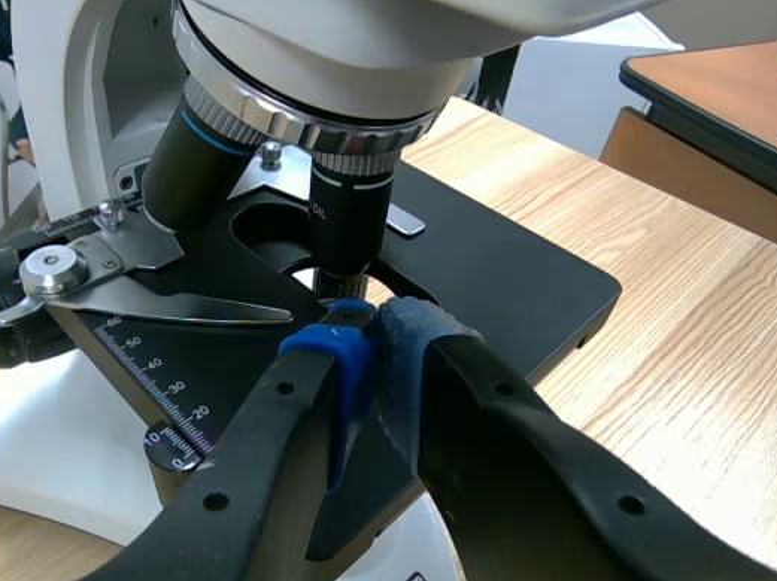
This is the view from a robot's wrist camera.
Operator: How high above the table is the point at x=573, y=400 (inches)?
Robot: It's 0.0 in up.
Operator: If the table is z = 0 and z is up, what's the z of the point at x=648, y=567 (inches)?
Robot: It's 9.5 in up.
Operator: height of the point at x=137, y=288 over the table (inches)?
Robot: Its height is 7.3 in.
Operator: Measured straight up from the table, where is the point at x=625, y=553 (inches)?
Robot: Its height is 9.4 in.
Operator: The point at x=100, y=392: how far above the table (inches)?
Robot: It's 2.6 in up.
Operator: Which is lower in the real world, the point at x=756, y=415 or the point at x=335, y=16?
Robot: The point at x=756, y=415 is lower.
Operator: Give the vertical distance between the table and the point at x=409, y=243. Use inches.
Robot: It's 7.3 in up.
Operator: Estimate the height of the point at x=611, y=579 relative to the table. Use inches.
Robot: Its height is 9.2 in.
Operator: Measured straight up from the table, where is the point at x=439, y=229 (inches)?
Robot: Its height is 7.3 in.
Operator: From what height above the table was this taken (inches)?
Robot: It's 11.7 in up.
